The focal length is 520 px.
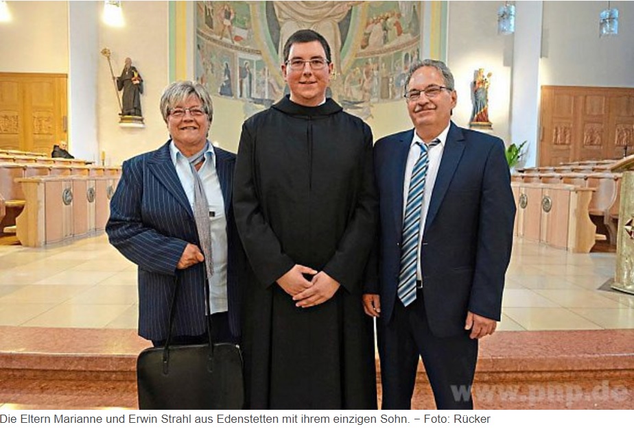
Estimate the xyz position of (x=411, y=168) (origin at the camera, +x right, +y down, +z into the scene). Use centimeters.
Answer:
(32, -15, 178)

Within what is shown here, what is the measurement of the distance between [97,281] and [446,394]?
366cm

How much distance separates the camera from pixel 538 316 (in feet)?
11.7

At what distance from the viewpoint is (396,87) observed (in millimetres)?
14469

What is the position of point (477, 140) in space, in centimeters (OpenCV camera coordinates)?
(54, -25, 176)

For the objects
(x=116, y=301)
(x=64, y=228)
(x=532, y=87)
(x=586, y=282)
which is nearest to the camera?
(x=116, y=301)

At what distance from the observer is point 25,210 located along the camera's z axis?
6238 mm

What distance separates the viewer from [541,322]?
3434 millimetres

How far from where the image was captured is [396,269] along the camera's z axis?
1756mm

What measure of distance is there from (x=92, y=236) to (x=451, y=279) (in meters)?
6.67

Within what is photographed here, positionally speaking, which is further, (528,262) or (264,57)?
(264,57)

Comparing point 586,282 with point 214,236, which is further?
point 586,282

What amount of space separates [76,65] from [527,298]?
12.0 meters

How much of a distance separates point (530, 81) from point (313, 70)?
1309 cm

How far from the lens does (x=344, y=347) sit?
1.81 metres

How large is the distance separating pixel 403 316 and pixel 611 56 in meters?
14.6

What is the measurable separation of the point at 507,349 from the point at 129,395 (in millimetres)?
1980

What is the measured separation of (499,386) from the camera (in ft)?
8.82

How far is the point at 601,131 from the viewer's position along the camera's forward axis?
1380cm

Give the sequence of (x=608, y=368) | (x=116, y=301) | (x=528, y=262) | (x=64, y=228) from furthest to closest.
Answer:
(x=64, y=228), (x=528, y=262), (x=116, y=301), (x=608, y=368)

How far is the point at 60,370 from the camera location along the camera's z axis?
8.84 feet

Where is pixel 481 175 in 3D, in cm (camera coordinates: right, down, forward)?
(54, -13, 171)

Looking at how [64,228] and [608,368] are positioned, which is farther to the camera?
[64,228]
